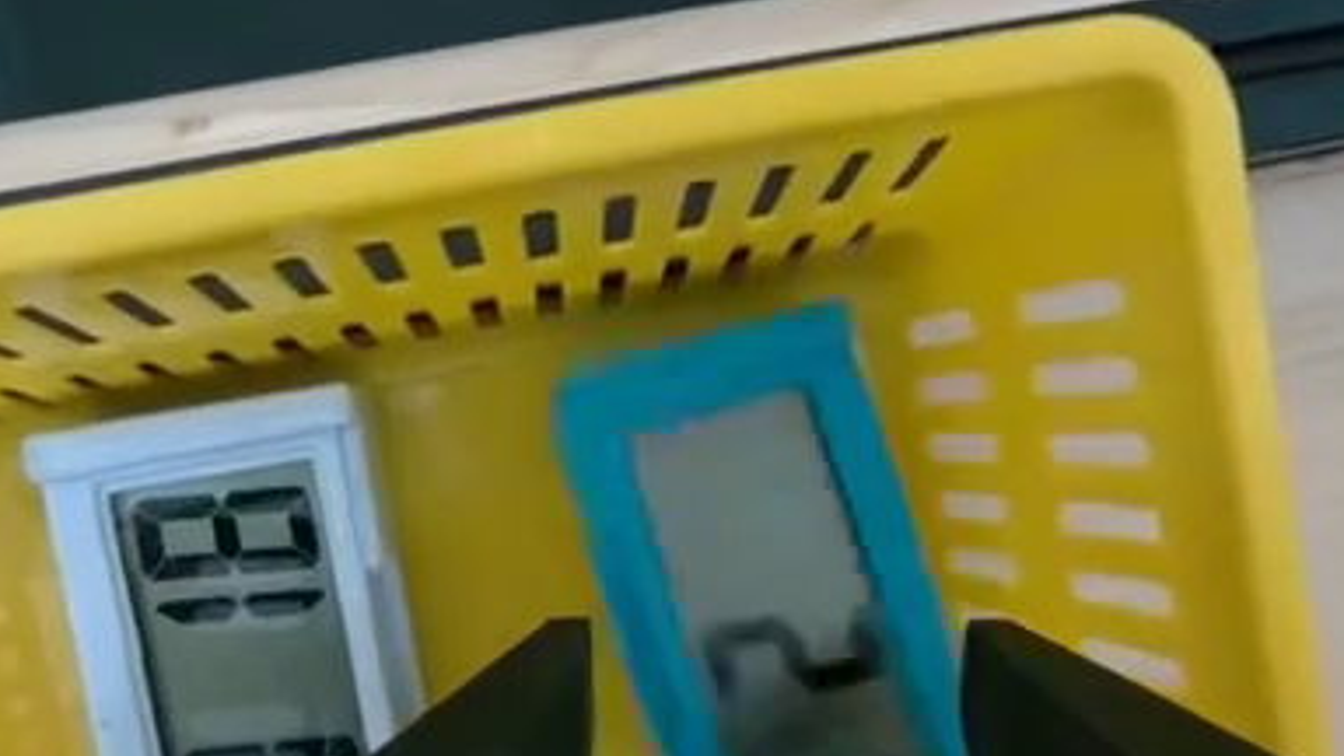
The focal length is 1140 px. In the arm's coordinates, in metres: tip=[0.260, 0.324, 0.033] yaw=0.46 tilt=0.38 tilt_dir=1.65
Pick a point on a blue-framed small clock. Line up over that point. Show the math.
Blue-framed small clock: at (764, 642)
Where the gripper would land: (752, 643)
Gap right in the picture ≈ 0.002 m
Gap up in the picture ≈ -0.001 m
Picture right, in the arm's axes = (cos(yaw), sin(yaw)) = (cos(0.46), sin(0.46)) = (0.896, 0.444)
Picture up, in the arm's axes = (-sin(yaw), cos(yaw)) = (-0.444, 0.896)
Move = gap right × picture right + gap up × picture up = 0.002 × (0.896, 0.444) + (-0.001) × (-0.444, 0.896) = (0.002, 0.000) m
Target = tip + move = (0.260, 0.324) + (0.002, 0.000) = (0.262, 0.324) m
Length of the move = √(0.002² + 0.000²) = 0.002 m
Lined up before the move (within 0.02 m)? 0.002 < 0.02, so yes
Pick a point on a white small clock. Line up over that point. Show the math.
White small clock: at (225, 642)
Where the gripper would land: (752, 643)
Gap right in the picture ≈ -0.056 m
Gap up in the picture ≈ -0.001 m
Picture right, in the arm's axes = (cos(yaw), sin(yaw)) = (cos(0.46), sin(0.46)) = (0.896, 0.444)
Picture up, in the arm's axes = (-sin(yaw), cos(yaw)) = (-0.444, 0.896)
Move = gap right × picture right + gap up × picture up = -0.056 × (0.896, 0.444) + (-0.001) × (-0.444, 0.896) = (-0.050, -0.026) m
Target = tip + move = (0.260, 0.324) + (-0.050, -0.026) = (0.210, 0.298) m
Length of the move = √((-0.050)² + (-0.026)²) = 0.056 m
Lined up before the move (within 0.02 m)? 0.056 ≥ 0.02, so no
